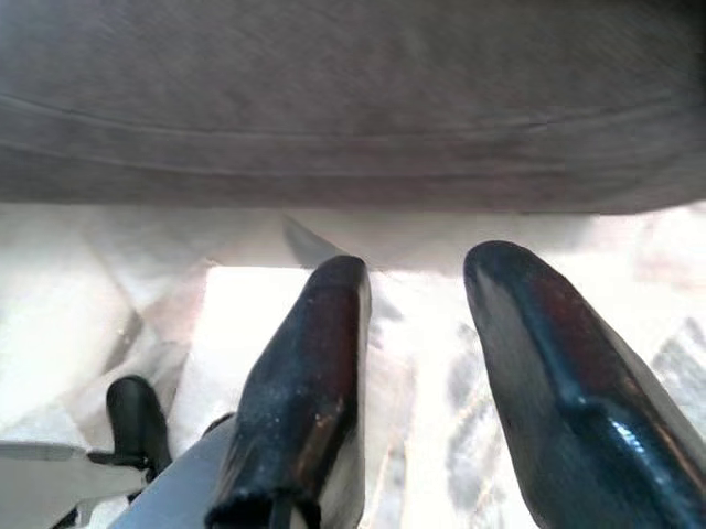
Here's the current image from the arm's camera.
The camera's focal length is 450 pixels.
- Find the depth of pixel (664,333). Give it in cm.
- 73.7 cm
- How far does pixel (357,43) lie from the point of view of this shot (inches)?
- 11.2 in
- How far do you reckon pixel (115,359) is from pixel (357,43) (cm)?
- 60.6 cm
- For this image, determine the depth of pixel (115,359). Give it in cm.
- 66.9 cm
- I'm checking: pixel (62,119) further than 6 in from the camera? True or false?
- true
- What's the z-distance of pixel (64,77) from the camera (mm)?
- 287 mm
